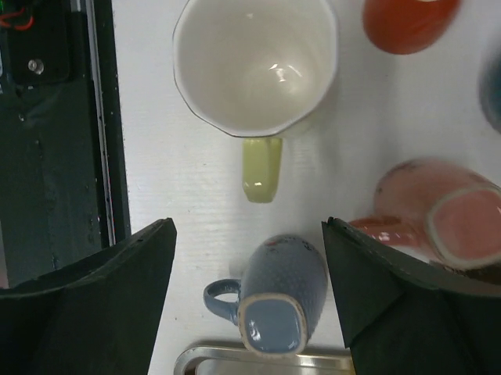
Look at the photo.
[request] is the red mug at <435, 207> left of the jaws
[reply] No.
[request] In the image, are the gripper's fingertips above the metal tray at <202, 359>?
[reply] Yes.
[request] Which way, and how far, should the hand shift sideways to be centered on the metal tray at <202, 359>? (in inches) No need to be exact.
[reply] Estimate: 2 in to the left.
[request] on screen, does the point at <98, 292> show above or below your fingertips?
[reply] The point at <98, 292> appears below the fingertips in the picture.
